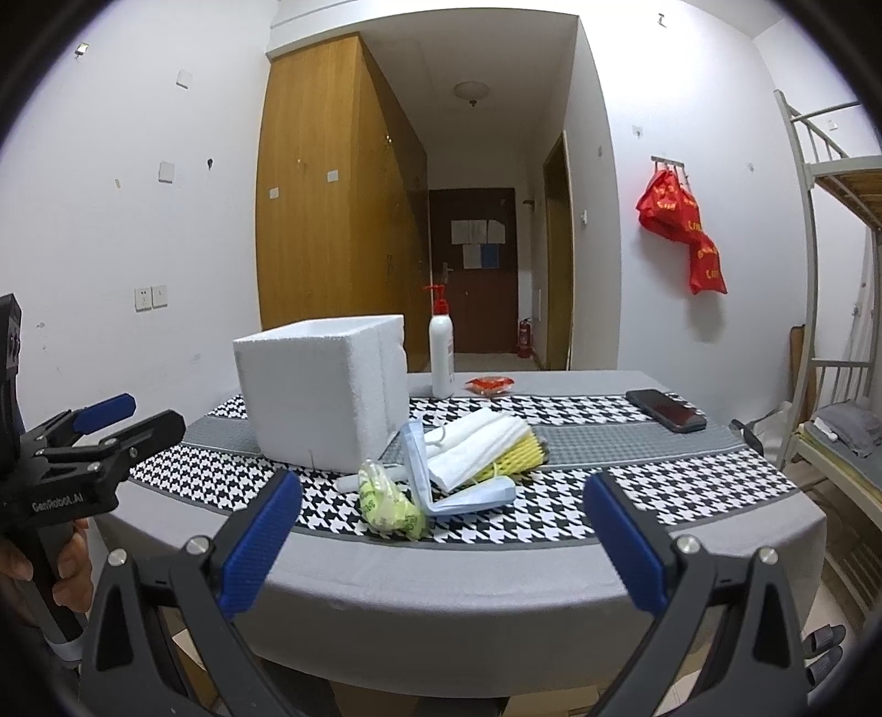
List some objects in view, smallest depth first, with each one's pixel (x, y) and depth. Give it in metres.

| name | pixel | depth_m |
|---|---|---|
| green plastic packet | [383, 504] | 0.257 |
| blue face mask | [497, 491] | 0.277 |
| white folded cloth | [449, 469] | 0.300 |
| yellow foam net | [527, 454] | 0.322 |
| white foam box | [332, 394] | 0.325 |
| black smartphone | [676, 417] | 0.407 |
| white pump bottle | [441, 325] | 0.540 |
| red snack packet | [485, 386] | 0.571 |
| red plastic bag | [660, 209] | 1.032 |
| red plastic bag | [705, 272] | 1.094 |
| wooden wardrobe | [342, 210] | 1.397 |
| red fire extinguisher | [525, 341] | 3.667 |

